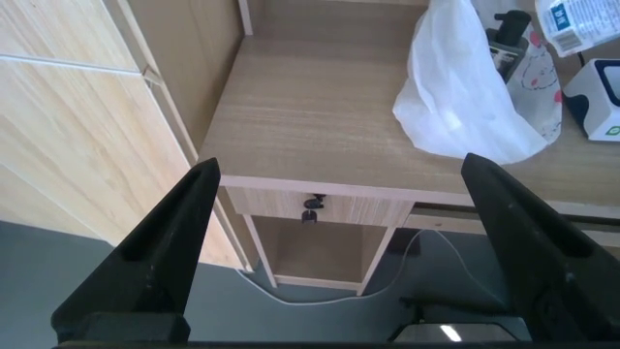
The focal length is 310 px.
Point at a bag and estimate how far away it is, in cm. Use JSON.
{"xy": [457, 112], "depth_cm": 39.3}
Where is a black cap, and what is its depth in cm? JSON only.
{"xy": [517, 18], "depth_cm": 40.1}
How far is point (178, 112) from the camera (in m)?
0.438
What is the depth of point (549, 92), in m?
0.445
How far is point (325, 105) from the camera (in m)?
0.491
